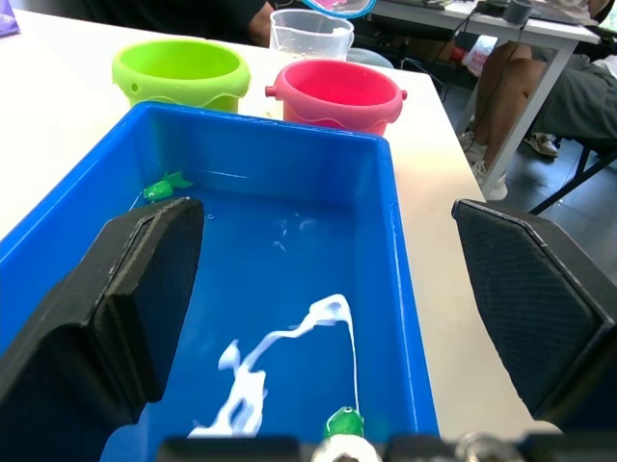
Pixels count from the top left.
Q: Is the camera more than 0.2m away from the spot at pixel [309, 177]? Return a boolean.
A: True
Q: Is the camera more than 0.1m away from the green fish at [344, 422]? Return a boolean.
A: True
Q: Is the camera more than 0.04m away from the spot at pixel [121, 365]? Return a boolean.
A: True
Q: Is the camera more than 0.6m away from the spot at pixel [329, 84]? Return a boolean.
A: False
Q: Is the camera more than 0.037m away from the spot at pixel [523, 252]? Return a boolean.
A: True
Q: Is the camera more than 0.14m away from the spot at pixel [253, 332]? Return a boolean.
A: True
